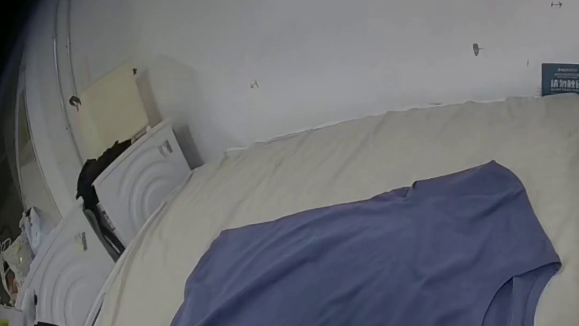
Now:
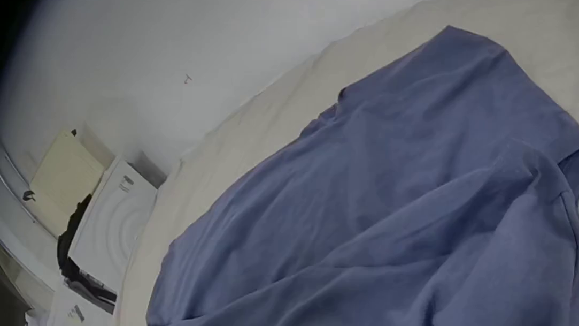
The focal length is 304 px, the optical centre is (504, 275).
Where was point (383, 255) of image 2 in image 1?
[436, 297]
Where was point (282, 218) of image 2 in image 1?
[359, 255]
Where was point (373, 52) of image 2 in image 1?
[430, 146]
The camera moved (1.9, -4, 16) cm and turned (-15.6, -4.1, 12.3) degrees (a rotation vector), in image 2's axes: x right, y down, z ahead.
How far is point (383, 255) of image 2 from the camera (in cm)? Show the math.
Same point in image 1: (436, 297)
Lens distortion: too large to triangulate
Depth: about 17.6 cm
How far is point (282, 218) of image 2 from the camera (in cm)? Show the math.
Same point in image 1: (359, 255)
Lens distortion: too large to triangulate
Depth: about 23.1 cm
